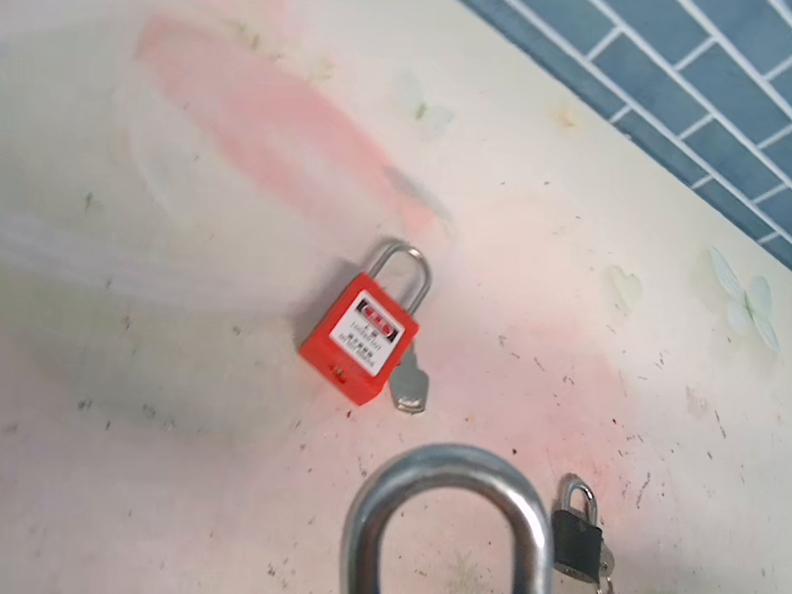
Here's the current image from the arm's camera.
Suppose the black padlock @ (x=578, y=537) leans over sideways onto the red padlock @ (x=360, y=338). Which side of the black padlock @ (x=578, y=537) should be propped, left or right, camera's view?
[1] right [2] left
[2] left
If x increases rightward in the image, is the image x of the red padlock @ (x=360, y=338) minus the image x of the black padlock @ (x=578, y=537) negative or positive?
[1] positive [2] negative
[2] negative
